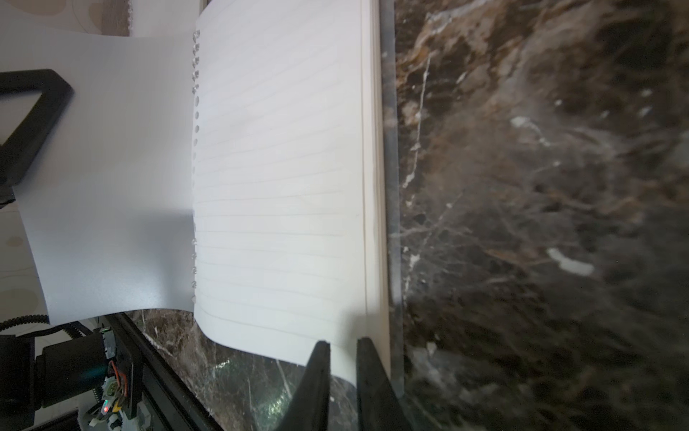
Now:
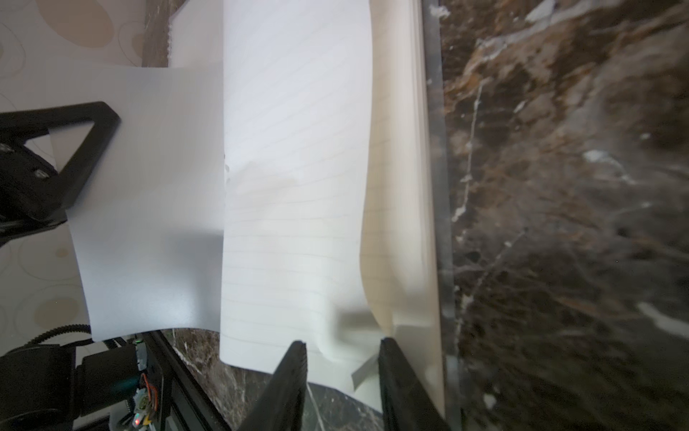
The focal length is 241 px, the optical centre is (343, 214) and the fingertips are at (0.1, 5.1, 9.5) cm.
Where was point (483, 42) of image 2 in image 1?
[432, 16]
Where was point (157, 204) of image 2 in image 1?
[118, 182]
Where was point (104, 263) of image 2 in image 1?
[59, 243]
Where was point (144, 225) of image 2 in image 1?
[104, 203]
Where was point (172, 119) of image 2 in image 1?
[132, 91]
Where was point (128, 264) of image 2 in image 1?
[87, 245]
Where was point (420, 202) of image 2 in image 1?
[375, 171]
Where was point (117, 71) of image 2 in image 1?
[67, 36]
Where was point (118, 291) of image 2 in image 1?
[77, 274]
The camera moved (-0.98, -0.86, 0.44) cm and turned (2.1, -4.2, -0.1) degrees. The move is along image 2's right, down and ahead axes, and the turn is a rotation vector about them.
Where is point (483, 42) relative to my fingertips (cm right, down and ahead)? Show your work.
In image 1: (432, 16)
Lens distortion: small
Without the rotation = (432, 16) rotated by (-2.1, 4.2, 0.1) degrees = (450, 25)
Shift in x = 450 − 483 = -33 px
Pixels from centre = 450 − 343 = 107 px
Depth = (focal length × move right − pixels from centre × move ahead) / shift = (241 × (-0.98) − 107 × 0.44) / (-33) = (-236.18 − 47.08) / (-33) = -283.26 / (-33) = 8.6 cm
Right of the camera ≈ 5.0 cm
Down from the camera ≈ -5.7 cm
From the fingertips = (right, down, depth) − fingertips = (5.0, -5.7, 8.6) − (0.1, 5.1, 9.5) = (4.9, -10.8, -0.9) cm
Between the fingers? no
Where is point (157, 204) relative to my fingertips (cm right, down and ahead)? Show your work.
In image 1: (118, 182)
Lens distortion: small, but non-square pixels can throw off triangulation
Depth ≈ 19.7 cm
Right of the camera = (x − centre x) × depth / focal length = (157 − 343) × 19.7 / 241 = -15.2 cm
Down from the camera = (y − centre y) × depth / focal length = (204 − 214) × 19.7 / 241 = -0.8 cm
From the fingertips = (right, down, depth) − fingertips = (-15.2, -0.8, 19.7) − (0.1, 5.1, 9.5) = (-15.3, -5.9, 10.2) cm
Between the fingers? no
